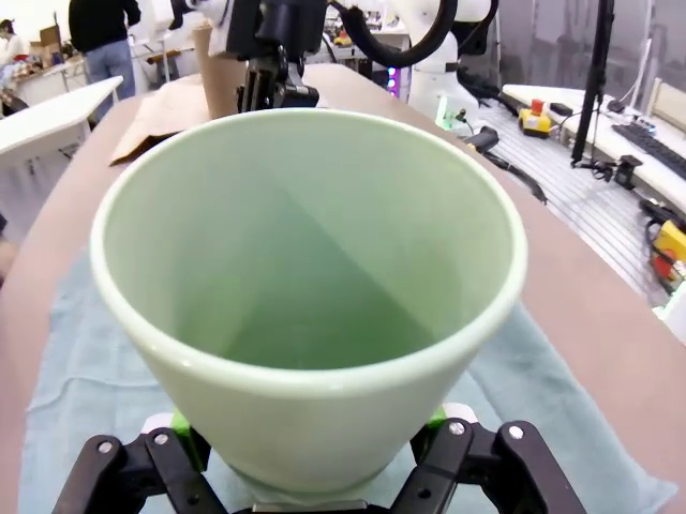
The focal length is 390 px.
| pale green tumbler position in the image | (x=311, y=289) |
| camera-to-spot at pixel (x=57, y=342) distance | 10in |
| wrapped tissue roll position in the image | wrapped tissue roll not visible |
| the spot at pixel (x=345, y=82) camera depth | 30in |
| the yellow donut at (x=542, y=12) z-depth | no yellow donut in view |
